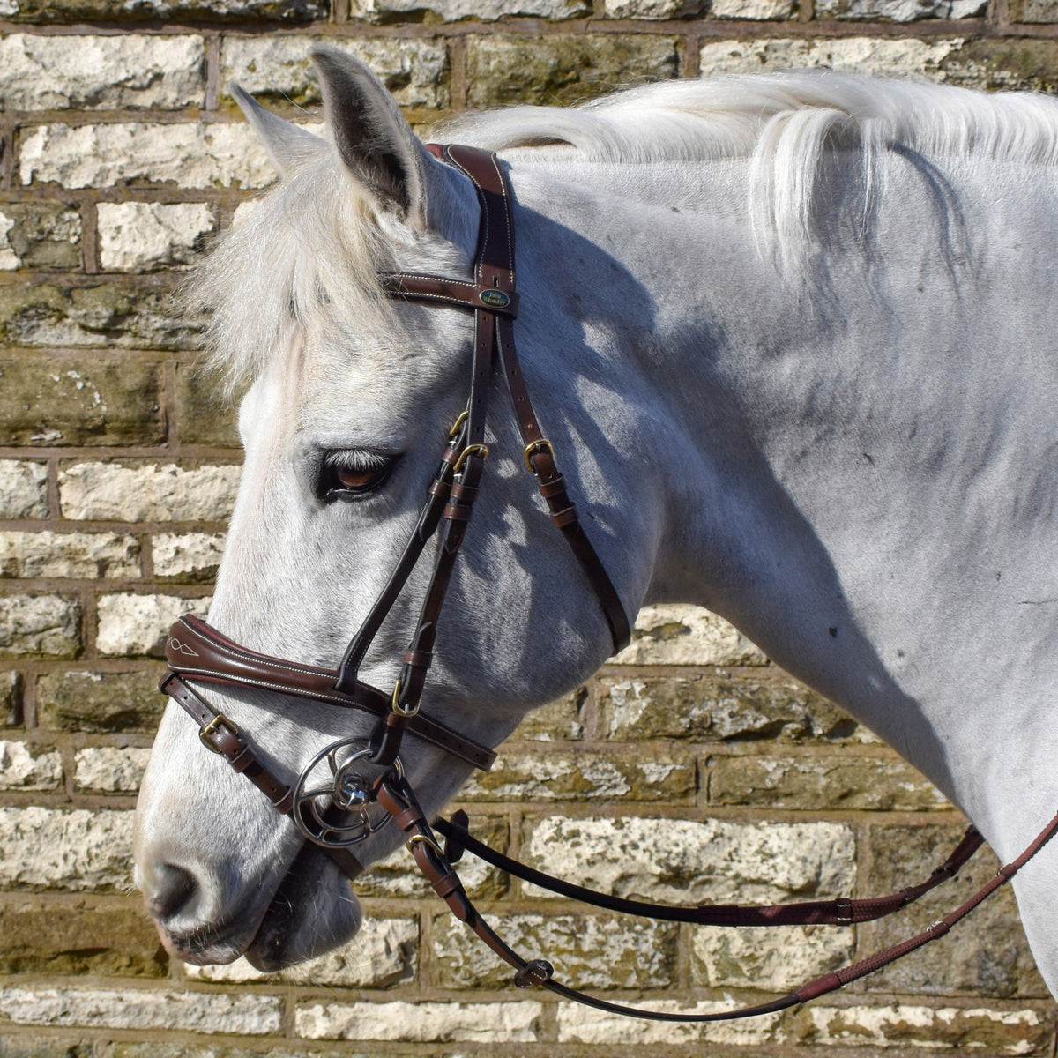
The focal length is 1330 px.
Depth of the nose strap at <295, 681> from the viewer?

90.0 cm

